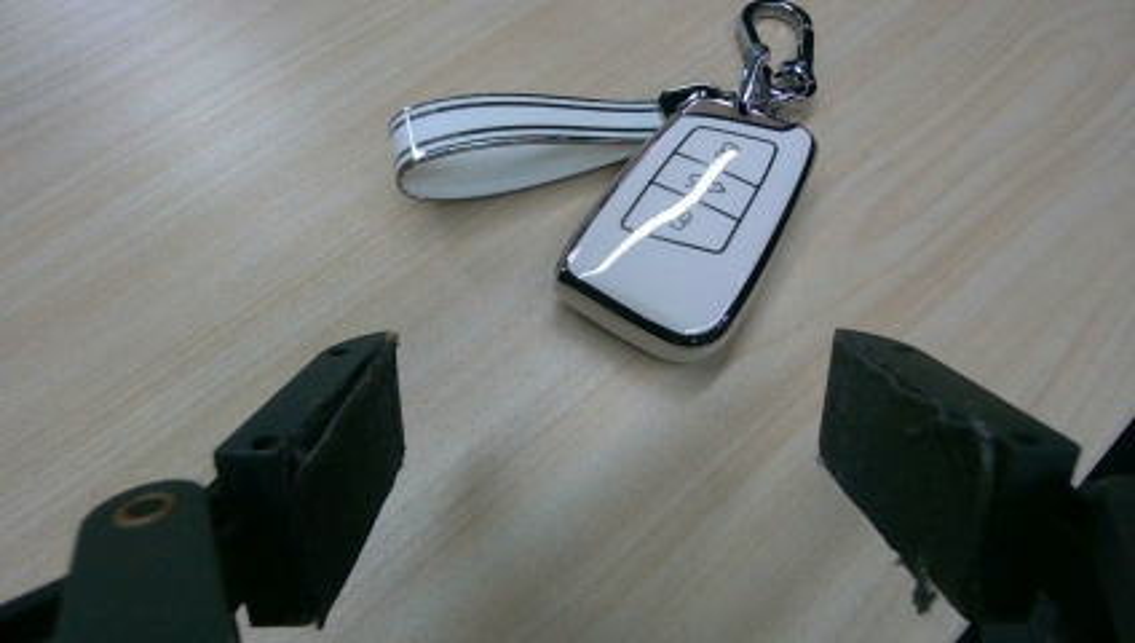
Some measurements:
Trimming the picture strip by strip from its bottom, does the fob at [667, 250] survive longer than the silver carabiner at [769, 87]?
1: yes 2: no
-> 2
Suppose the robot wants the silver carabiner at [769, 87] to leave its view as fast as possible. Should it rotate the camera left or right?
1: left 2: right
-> 1
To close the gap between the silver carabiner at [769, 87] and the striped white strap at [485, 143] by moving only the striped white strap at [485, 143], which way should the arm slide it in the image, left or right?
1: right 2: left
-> 1
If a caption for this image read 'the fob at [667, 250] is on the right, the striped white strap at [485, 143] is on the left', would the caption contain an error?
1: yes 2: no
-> 2
